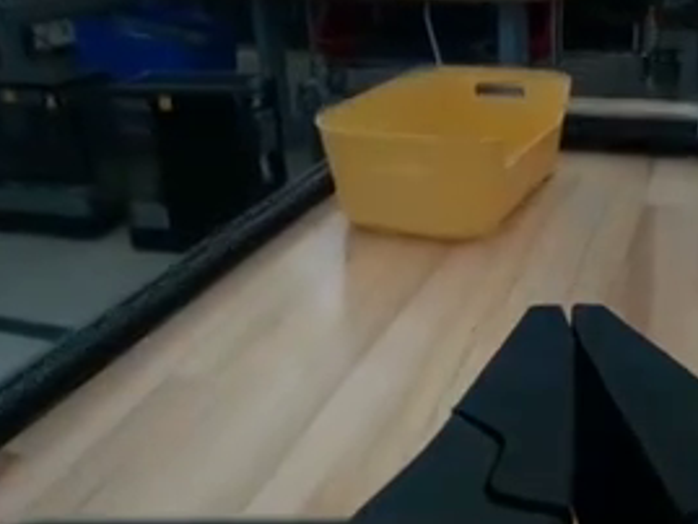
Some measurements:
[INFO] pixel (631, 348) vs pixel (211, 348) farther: pixel (211, 348)
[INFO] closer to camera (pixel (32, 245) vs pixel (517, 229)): pixel (517, 229)
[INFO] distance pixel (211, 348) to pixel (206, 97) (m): 2.1
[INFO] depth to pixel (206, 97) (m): 2.5
